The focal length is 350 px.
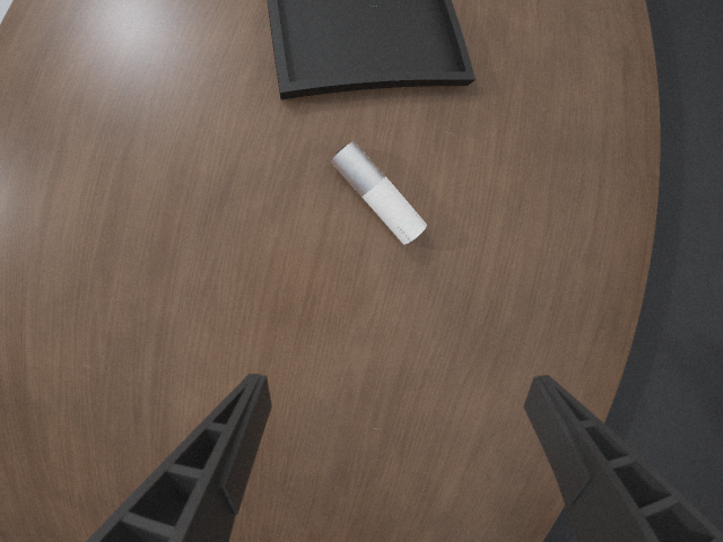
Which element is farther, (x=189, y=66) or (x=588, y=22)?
(x=588, y=22)

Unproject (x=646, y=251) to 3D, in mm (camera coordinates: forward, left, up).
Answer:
(268, -282, 20)

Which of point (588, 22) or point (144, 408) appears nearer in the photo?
point (144, 408)

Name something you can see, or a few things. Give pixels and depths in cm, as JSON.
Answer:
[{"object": "battery", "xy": [379, 192], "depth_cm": 19.1}]

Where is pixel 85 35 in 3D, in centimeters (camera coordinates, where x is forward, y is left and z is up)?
(15.4, 19.5, 16.7)

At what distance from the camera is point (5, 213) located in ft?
0.508

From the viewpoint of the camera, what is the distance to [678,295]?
0.384 m

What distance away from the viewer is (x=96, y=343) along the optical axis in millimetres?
180

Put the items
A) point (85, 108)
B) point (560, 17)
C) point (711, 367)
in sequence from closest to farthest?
point (85, 108), point (560, 17), point (711, 367)

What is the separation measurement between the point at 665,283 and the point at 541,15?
448mm

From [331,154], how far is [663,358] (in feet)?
1.815

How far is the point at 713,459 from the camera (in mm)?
248

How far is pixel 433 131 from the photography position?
8.34 inches

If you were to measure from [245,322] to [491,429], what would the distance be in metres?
0.201

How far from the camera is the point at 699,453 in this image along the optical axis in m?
0.273

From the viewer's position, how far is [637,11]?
250 millimetres

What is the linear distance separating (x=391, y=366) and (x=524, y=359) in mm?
108

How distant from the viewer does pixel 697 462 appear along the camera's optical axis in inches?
10.64
